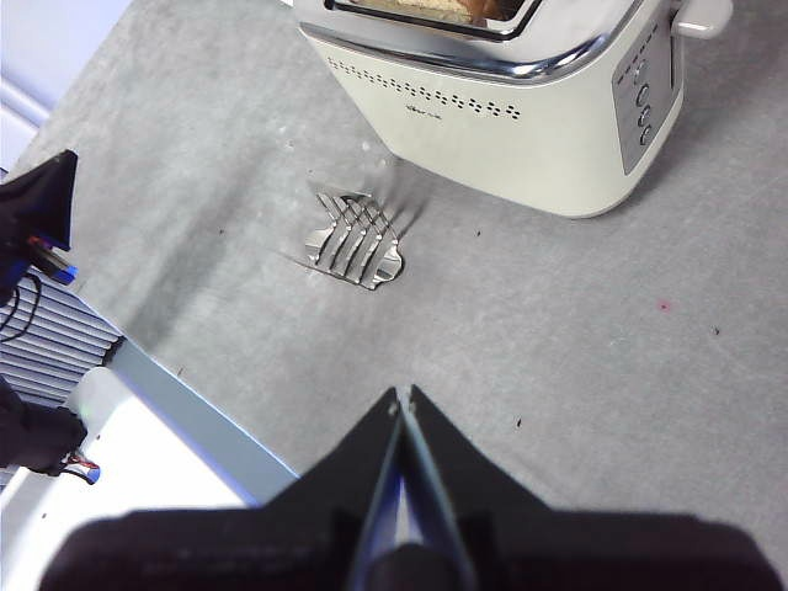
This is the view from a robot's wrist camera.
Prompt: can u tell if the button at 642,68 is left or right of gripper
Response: Right

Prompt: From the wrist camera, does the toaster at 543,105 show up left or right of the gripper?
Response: Right

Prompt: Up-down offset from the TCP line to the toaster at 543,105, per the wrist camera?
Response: Up: 6 cm

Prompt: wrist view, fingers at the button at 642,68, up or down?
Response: Up

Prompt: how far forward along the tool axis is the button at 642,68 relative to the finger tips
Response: 25 cm

